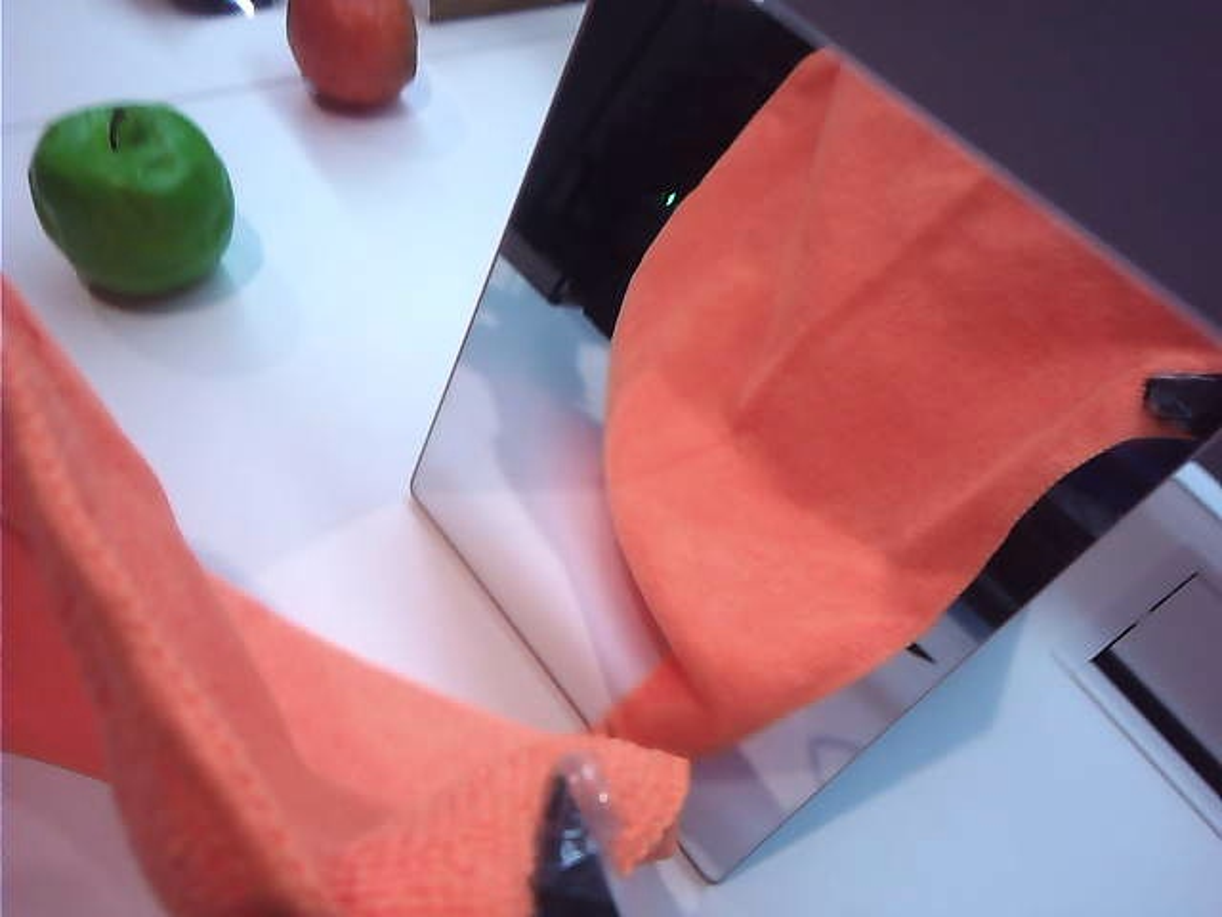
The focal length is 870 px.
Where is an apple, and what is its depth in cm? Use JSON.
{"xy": [128, 197], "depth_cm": 35.9}
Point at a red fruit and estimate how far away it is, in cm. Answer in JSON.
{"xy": [354, 46], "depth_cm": 48.0}
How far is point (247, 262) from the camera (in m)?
0.437
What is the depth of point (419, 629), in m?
0.340
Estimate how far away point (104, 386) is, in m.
0.378
